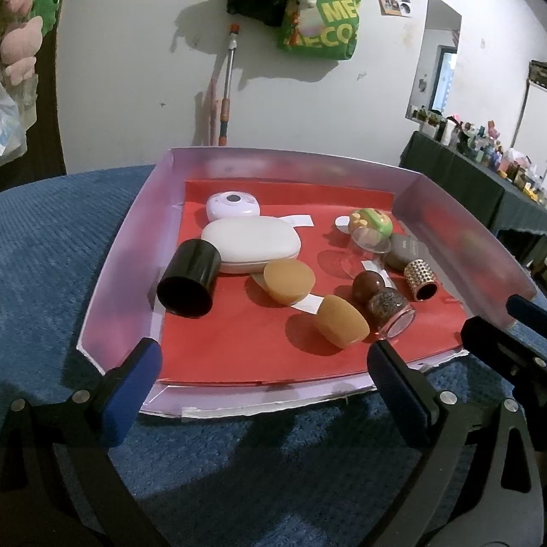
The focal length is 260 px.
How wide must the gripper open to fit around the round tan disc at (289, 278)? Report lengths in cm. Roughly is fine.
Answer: 4
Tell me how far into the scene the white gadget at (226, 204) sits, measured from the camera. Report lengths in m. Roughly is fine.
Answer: 0.23
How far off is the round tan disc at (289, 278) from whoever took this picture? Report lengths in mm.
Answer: 182
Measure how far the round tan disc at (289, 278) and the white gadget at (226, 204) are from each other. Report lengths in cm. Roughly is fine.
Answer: 10
